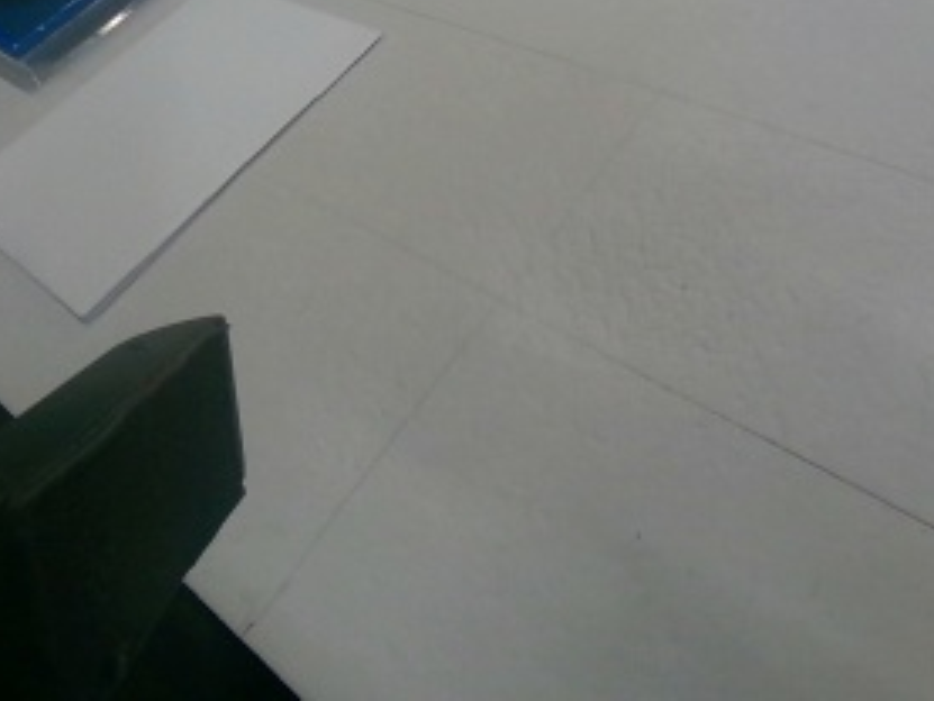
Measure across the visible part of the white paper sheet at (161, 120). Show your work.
Actual size ≈ 14.8 cm
Endpoints: (16, 261), (285, 1)
Size in the image = √((285 − 16)² + (261 − 1)²) = 374 px
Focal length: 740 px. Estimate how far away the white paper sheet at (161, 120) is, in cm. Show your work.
Depth = focal length × actual size / size in the image = 740 × 14.8 / 374 = 29.3 cm
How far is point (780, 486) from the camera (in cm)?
17.1
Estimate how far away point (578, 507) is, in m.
0.177
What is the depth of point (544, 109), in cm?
25.0
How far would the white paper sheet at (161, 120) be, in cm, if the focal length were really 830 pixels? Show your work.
Depth = focal length × actual size / size in the image = 830 × 14.8 / 374 = 32.8 cm
